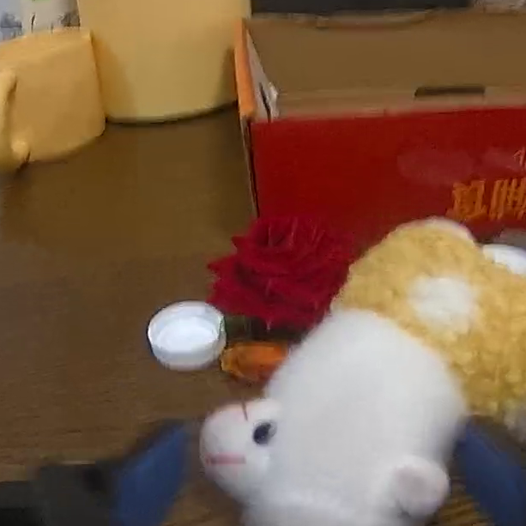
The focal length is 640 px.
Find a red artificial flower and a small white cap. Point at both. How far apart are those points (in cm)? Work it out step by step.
Red artificial flower: pixel (283, 272), depth ~ 24.0 cm
Small white cap: pixel (183, 334), depth ~ 24.1 cm
Offset across the image ~ 4.5 cm
Depth offset = 24.1 - 24.0 = 0.1 cm
Distance = sqrt(offset across the image**2 + depth offset**2) = sqrt(4.5**2 + 0.1**2) = 4.5 cm
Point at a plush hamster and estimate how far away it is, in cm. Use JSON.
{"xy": [335, 466], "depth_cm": 13.6}
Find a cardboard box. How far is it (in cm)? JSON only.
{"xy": [488, 121], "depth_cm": 26.8}
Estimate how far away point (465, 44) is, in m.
0.477
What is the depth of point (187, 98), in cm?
46.5
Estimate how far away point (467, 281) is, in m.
0.166
